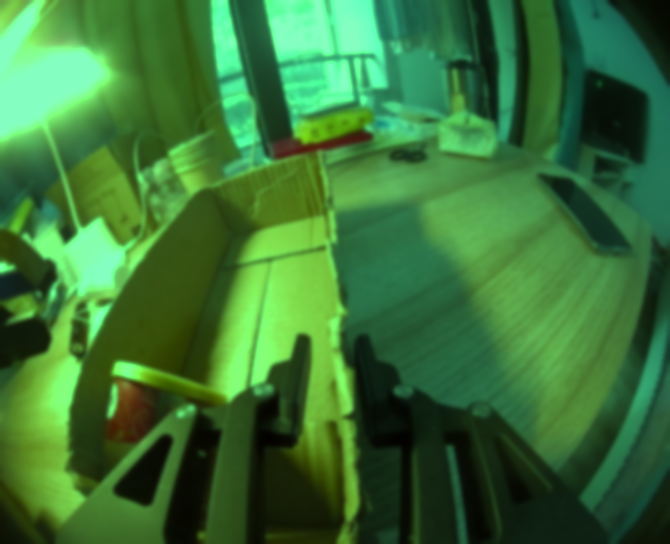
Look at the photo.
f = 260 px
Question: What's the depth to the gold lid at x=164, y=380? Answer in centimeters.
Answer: Around 7.6 cm.

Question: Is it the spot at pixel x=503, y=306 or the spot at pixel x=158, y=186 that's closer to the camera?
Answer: The spot at pixel x=503, y=306 is nearer.

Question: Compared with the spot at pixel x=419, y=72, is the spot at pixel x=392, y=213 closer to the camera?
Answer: Yes

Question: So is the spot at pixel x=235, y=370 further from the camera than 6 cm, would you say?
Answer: Yes

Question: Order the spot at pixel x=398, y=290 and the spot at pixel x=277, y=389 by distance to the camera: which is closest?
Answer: That would be the spot at pixel x=277, y=389.

